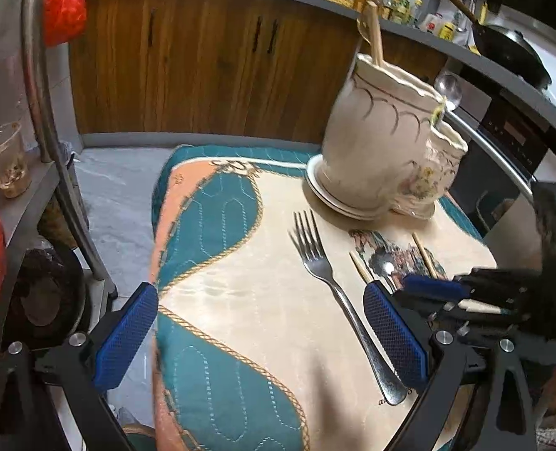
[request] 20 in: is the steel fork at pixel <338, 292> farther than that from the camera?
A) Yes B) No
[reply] B
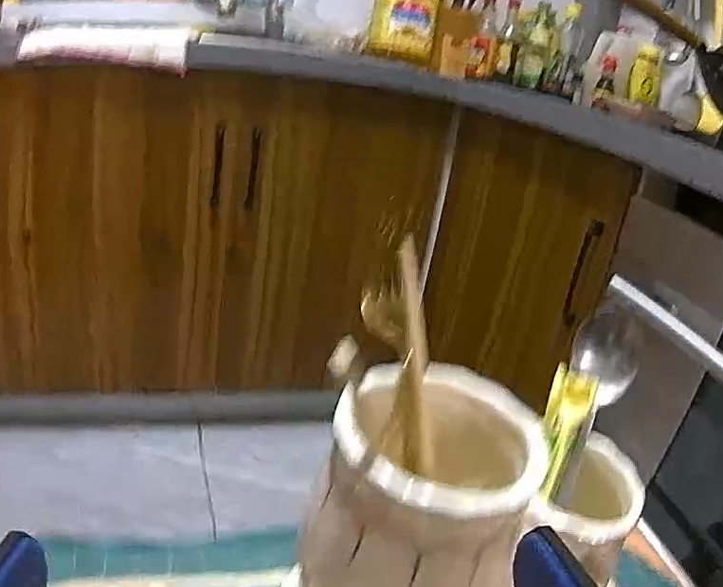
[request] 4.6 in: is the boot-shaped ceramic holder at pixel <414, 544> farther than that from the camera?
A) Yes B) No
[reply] A
